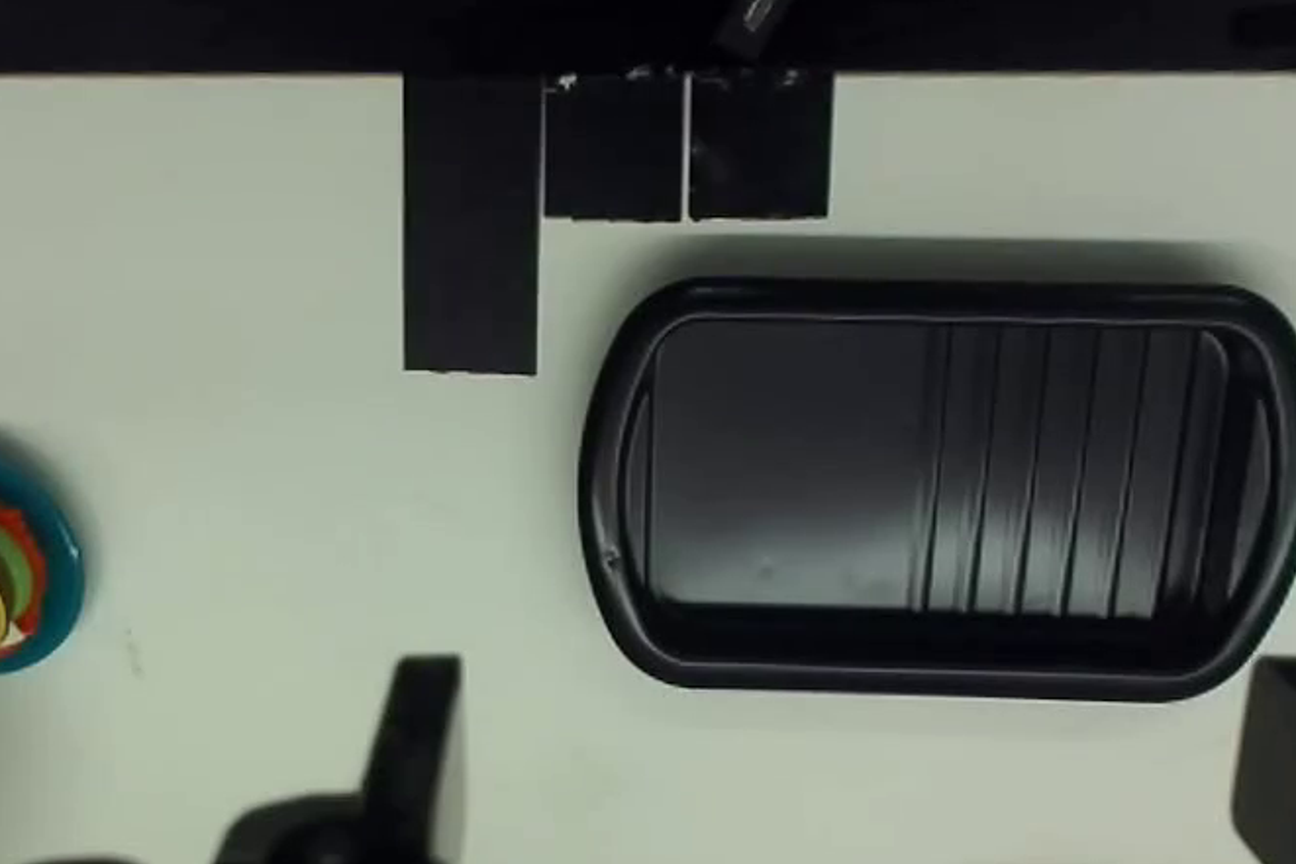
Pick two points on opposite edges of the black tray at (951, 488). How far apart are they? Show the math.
Real size: about 15.1 cm
Edges: (945, 691), (951, 284)
Size in pixels = sqrt((951 - 945)^2 + (691 - 284)^2) = 407 px
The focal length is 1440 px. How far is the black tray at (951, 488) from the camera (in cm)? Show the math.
Distance from the camera = focal length * real size / size in pixels = 1440 * 15.1 / 407 = 53.4 cm
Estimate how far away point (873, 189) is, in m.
0.511
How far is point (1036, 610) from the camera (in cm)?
55.1
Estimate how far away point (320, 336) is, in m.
0.540
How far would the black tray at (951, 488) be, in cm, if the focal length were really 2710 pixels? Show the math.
Distance from the camera = focal length * real size / size in pixels = 2710 * 15.1 / 407 = 100.5 cm
